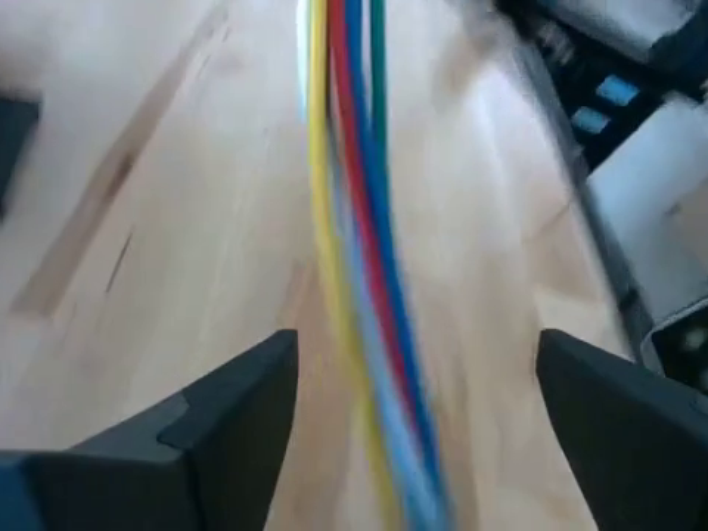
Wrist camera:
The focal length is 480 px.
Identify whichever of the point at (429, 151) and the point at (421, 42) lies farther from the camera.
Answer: The point at (421, 42).
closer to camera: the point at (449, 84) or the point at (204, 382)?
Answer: Going with the point at (204, 382).
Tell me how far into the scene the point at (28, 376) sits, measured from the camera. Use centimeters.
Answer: Somewhere near 12.5 cm.
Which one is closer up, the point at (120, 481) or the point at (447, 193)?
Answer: Looks like the point at (120, 481).
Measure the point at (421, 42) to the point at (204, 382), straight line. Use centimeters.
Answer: roughly 33.7 cm
